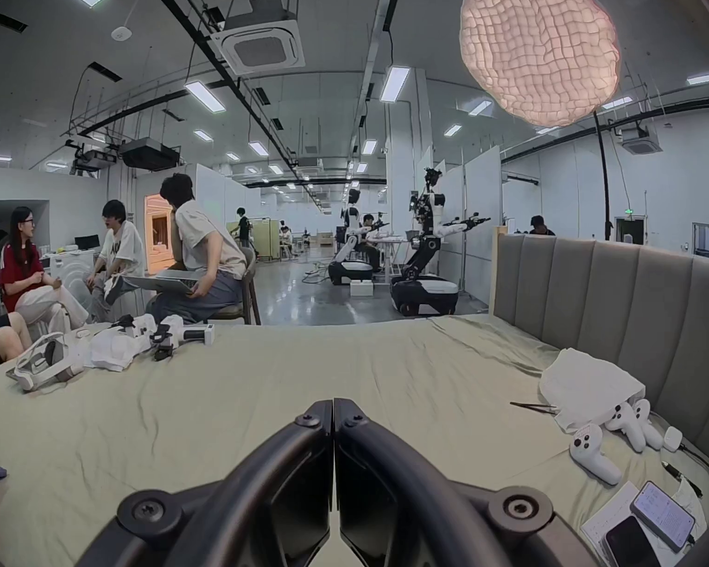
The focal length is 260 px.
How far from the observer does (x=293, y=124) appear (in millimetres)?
6585

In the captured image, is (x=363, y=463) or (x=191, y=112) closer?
(x=363, y=463)

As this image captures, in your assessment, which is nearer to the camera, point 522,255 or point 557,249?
point 557,249

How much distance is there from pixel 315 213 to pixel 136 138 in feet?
18.48

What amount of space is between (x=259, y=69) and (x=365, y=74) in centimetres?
244.4

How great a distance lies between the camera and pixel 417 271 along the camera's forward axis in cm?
274.8

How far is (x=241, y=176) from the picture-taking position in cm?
715.1

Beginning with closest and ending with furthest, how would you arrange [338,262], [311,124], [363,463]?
[363,463], [338,262], [311,124]

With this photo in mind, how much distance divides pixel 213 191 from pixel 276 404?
7.57 m

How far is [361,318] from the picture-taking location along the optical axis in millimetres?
2627

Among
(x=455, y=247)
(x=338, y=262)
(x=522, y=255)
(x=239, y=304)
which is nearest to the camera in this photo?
(x=522, y=255)

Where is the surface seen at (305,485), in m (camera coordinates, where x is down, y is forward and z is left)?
(0.064, 0.067, 0.015)

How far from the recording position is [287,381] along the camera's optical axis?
0.60 metres

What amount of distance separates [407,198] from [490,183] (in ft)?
11.09

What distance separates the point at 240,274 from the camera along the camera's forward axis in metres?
1.39

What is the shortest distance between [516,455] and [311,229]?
7221 millimetres

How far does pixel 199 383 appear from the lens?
1.784 ft

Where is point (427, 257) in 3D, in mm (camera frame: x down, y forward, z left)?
(-270, 2694, -767)

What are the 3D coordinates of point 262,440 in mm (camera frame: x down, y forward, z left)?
(275, 388, 157)

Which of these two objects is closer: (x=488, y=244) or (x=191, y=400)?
(x=191, y=400)

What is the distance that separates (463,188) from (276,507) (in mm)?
3758

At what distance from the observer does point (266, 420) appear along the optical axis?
447 millimetres

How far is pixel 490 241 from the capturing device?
2635 millimetres
